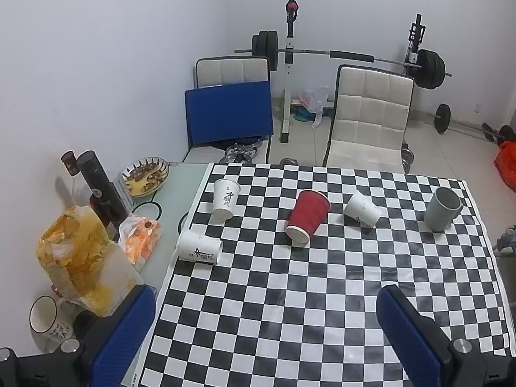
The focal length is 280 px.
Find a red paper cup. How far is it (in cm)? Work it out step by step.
Position in the image: (307, 216)
Edges: (294, 246), (318, 192)
Apparent size = √((318 - 294)² + (246 - 192)²) = 59 px
Real size ≈ 14.3 cm
Distance = focal length × real size / apparent size = 280 × 14.3 / 59 = 67.9 cm
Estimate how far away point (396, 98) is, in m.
1.229
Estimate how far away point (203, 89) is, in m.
1.322
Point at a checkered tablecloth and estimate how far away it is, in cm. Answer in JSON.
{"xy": [308, 307], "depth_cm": 56.3}
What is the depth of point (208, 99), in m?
1.349
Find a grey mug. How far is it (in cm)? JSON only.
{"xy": [442, 209], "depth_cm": 62.0}
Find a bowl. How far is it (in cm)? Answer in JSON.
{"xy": [146, 176], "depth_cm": 83.8}
